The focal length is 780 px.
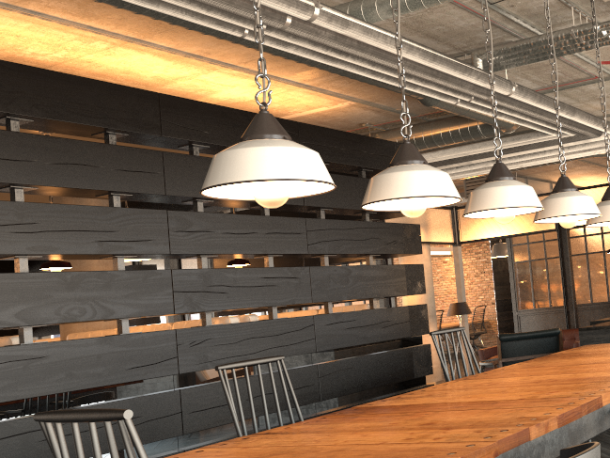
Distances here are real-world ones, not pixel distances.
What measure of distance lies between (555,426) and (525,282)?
36.3 ft

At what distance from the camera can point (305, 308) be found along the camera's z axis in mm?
16378

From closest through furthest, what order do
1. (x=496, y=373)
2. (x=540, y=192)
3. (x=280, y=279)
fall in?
(x=496, y=373), (x=280, y=279), (x=540, y=192)

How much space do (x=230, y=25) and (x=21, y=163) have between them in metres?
1.42

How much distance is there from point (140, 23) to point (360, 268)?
2562 millimetres

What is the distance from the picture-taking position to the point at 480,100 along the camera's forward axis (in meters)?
6.11

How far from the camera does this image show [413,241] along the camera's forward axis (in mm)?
7609

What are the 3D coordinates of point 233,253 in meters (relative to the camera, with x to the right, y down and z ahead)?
(-0.46, 0.17, 6.08)

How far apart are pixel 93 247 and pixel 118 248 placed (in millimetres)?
154

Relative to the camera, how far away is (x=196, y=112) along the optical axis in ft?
19.8

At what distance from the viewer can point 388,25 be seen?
5.53m

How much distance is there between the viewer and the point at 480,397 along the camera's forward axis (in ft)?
10.3

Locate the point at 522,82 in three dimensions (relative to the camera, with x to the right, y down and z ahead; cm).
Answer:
(185, -133, 690)

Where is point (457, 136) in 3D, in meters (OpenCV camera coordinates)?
(1.40, -0.91, 7.69)

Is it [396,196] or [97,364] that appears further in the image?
[97,364]

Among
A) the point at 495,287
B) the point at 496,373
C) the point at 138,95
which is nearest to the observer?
the point at 496,373

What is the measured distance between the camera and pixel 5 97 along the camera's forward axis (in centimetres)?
513

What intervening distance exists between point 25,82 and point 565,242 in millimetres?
8164

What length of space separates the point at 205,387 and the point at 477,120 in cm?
307

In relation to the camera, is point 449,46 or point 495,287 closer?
point 449,46

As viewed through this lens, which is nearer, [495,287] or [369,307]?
[369,307]

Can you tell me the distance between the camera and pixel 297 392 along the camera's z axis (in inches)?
249

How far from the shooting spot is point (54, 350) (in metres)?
5.11
